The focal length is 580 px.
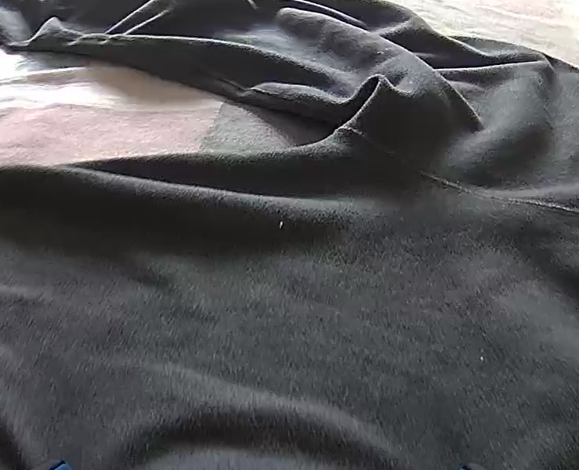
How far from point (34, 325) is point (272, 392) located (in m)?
0.080

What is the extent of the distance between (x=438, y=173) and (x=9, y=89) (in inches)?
10.24

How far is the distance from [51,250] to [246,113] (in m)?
0.124

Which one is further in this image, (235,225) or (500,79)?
(500,79)

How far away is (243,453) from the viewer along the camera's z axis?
0.143 m

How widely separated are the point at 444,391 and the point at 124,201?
0.133 metres

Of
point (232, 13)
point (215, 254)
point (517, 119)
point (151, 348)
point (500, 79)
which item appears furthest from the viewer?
point (232, 13)

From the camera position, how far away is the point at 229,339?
0.570 ft

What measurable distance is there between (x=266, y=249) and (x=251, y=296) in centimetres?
2.2

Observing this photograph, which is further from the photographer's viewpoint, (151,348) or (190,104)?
(190,104)

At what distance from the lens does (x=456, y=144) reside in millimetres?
257

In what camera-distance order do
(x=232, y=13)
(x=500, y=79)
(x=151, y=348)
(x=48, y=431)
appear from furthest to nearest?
(x=232, y=13) > (x=500, y=79) > (x=151, y=348) > (x=48, y=431)

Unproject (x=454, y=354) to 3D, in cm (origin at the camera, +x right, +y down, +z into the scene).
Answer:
(5.1, 3.5, 17.1)

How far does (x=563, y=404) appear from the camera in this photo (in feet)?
0.515

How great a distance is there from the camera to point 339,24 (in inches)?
13.54

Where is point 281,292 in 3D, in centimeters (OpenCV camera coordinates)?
(-0.3, 1.9, 18.9)

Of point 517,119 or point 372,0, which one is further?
point 372,0

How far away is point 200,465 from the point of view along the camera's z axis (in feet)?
0.459

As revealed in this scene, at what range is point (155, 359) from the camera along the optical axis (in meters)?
0.167

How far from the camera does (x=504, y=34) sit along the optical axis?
411mm

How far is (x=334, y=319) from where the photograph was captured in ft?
0.593

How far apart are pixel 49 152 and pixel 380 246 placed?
6.53 inches

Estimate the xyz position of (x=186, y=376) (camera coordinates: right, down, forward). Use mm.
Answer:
(-30, 40, 162)
